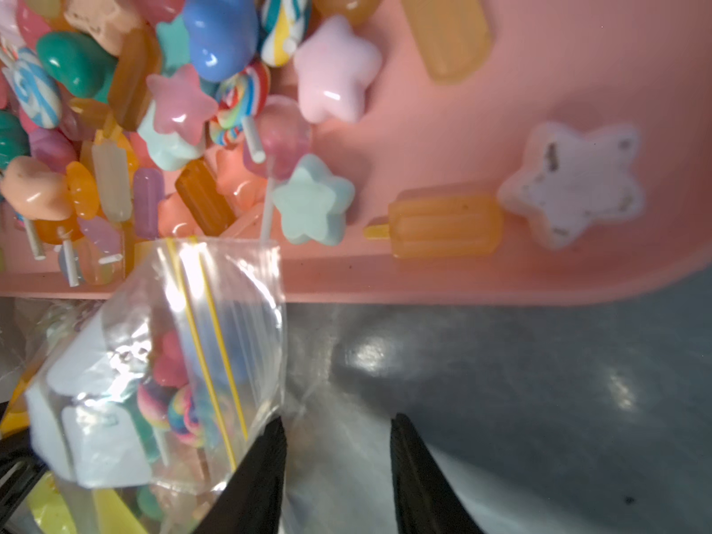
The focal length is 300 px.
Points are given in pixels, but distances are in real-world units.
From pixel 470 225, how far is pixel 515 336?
1.28 inches

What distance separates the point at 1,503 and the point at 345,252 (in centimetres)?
19.1

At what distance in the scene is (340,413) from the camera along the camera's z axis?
0.112m

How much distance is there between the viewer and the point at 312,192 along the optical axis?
0.260ft

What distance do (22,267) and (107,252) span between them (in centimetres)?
11.4

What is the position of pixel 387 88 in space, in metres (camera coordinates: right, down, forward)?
(0.008, -0.045, 0.081)

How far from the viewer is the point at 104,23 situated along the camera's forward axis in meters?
0.088

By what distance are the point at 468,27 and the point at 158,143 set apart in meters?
0.097

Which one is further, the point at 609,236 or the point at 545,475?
the point at 545,475

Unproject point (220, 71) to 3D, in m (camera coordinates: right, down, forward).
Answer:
(-0.036, -0.048, 0.075)

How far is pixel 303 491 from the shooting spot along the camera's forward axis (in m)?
0.127

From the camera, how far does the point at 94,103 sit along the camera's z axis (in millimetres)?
101

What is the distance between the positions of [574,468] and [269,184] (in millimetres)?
114

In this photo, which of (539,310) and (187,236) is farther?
(187,236)

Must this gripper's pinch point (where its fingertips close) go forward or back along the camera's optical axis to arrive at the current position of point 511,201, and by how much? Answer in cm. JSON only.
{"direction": "back", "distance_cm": 2.9}

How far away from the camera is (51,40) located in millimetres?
86

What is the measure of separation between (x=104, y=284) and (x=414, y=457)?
0.147 meters

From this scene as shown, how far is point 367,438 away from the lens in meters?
0.110

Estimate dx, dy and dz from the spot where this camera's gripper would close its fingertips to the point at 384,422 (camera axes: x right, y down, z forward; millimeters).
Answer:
(15, 2, 10)

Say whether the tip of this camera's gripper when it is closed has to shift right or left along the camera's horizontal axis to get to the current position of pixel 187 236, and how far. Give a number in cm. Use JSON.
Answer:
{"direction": "left", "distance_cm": 6.3}

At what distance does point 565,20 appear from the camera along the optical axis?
6.5cm

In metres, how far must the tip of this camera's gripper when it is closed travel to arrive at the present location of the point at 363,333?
0.029

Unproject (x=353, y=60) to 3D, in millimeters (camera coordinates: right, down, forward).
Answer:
(-1, -48, 74)

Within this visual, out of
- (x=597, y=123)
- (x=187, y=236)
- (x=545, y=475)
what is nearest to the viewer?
(x=597, y=123)

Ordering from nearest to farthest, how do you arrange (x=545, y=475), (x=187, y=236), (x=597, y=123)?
(x=597, y=123) → (x=545, y=475) → (x=187, y=236)

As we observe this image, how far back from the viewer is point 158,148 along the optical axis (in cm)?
9.7
